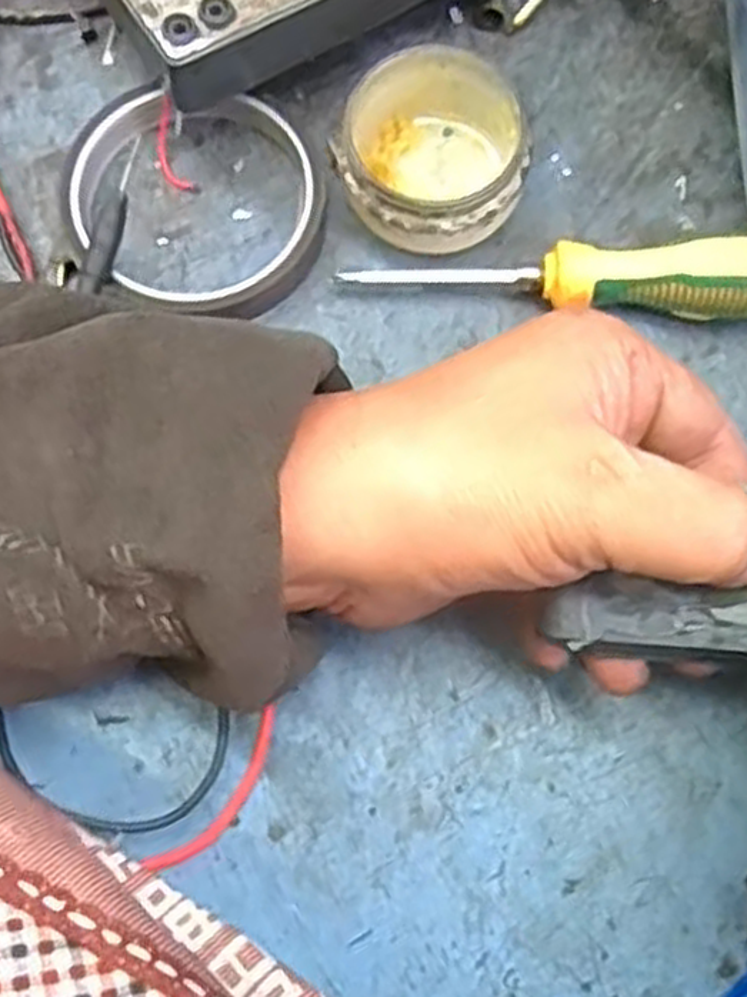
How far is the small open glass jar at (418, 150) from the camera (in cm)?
34.0
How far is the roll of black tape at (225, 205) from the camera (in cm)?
34.4
